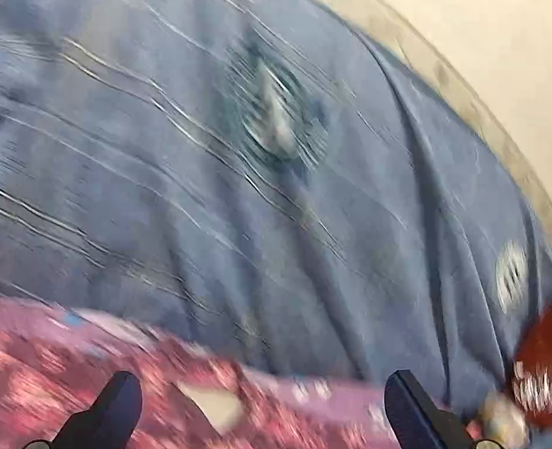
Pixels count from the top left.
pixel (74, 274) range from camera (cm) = 30.4
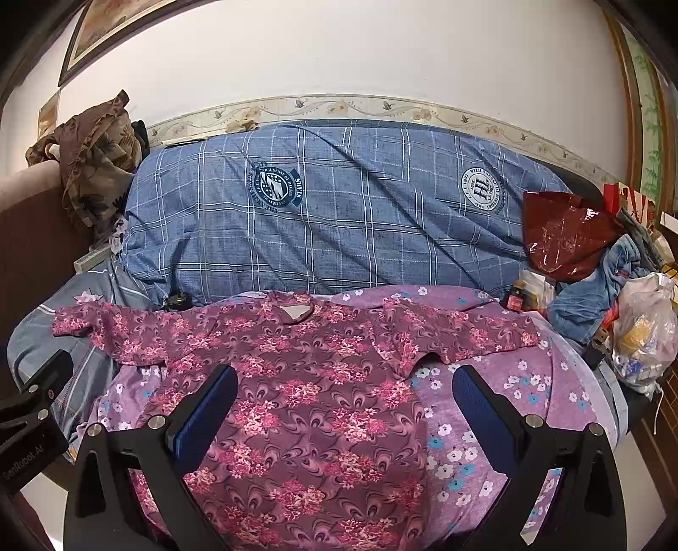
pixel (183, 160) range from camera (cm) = 55.2
